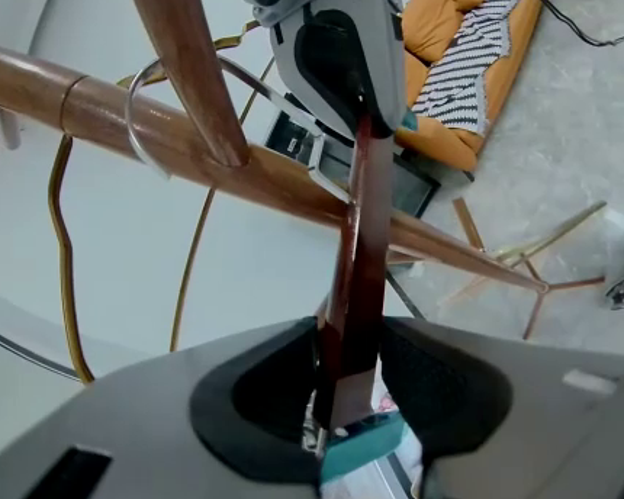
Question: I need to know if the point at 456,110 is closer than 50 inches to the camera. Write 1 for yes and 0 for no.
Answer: 1

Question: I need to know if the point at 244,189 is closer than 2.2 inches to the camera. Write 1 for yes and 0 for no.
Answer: 0

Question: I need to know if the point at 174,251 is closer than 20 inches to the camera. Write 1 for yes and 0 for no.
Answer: 0

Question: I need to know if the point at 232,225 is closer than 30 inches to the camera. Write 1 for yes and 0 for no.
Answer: 0

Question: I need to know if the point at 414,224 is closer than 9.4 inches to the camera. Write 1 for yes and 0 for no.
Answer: 1

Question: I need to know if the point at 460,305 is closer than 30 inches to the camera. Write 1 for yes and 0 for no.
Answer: 0

